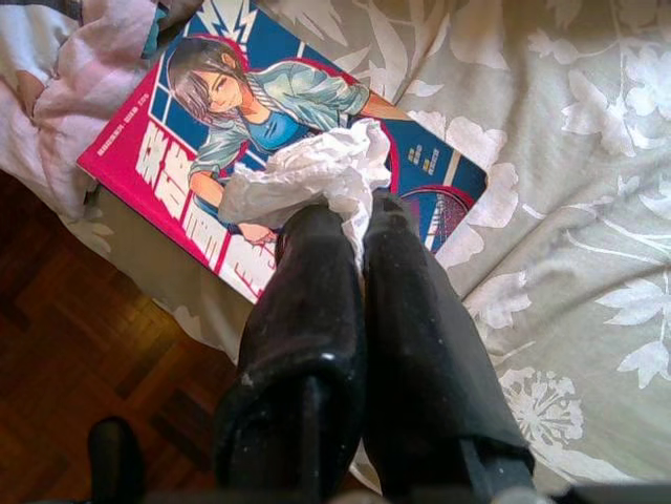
Camera-to-pixel 582,207 range (cm)? Answer: 26.4 cm
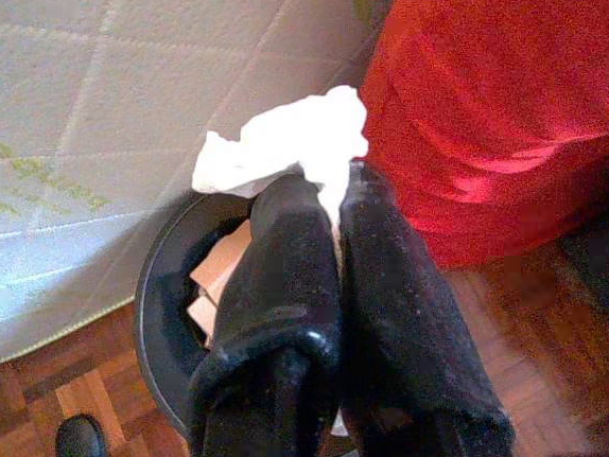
Camera-to-black bin at pixel 153,318 range (cm)? Answer: 43.5 cm
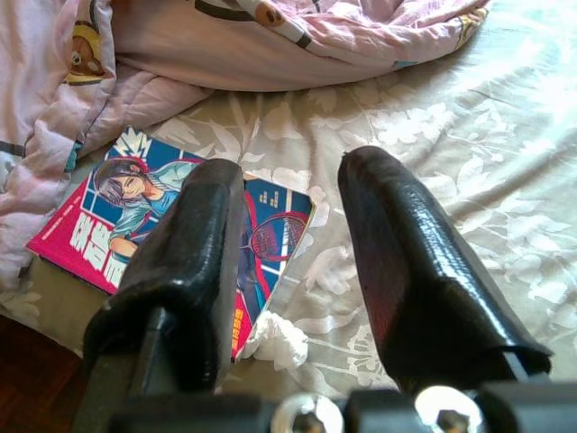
Camera-to-pixel 397,27 range (cm)? Answer: 38.1 cm
